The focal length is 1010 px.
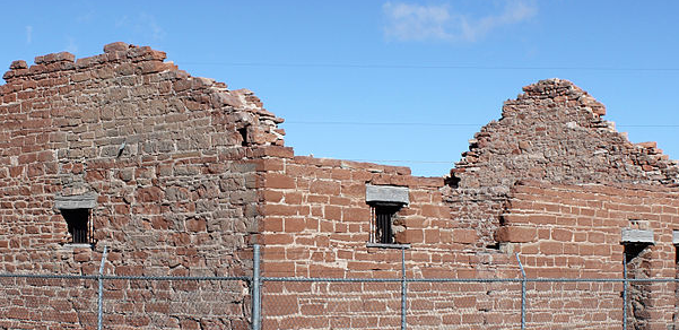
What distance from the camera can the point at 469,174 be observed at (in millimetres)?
21968

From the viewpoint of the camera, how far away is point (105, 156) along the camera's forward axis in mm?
15648

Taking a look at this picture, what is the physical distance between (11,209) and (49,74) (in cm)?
235

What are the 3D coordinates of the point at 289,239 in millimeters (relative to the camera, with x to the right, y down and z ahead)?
(-672, 1001, 13591)

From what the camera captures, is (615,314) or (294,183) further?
(615,314)

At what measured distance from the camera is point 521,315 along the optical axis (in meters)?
15.2

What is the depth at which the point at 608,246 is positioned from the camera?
17.7m

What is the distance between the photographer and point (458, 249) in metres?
15.6

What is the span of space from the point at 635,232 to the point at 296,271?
7.37 metres

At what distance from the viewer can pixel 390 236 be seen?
1508cm

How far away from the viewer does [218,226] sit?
1392 cm

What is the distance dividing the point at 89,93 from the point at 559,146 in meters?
10.4

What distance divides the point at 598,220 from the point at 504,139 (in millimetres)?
5017

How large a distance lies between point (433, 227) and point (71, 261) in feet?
18.7

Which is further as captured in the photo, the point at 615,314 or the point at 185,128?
the point at 615,314

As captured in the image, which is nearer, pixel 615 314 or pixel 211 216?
pixel 211 216

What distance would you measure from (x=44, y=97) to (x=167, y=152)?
3.21 metres

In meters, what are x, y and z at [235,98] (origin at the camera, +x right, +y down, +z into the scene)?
(-1.48, -0.94, 14.36)

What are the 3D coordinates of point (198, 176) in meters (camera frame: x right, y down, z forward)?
(-2.00, 0.17, 14.27)

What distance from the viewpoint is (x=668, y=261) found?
732 inches

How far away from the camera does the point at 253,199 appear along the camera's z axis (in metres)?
13.5
